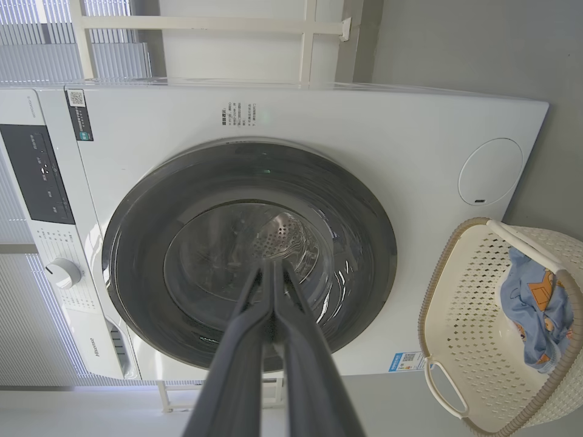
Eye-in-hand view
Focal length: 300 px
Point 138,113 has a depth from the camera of 36.5 centimetres.
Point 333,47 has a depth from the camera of 114.4 centimetres.
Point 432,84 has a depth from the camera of 74.2 centimetres.
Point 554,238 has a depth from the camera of 40.3 centimetres.
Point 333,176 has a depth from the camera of 40.1 centimetres.
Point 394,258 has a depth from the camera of 48.1 centimetres.
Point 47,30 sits 100.4 centimetres from the camera.
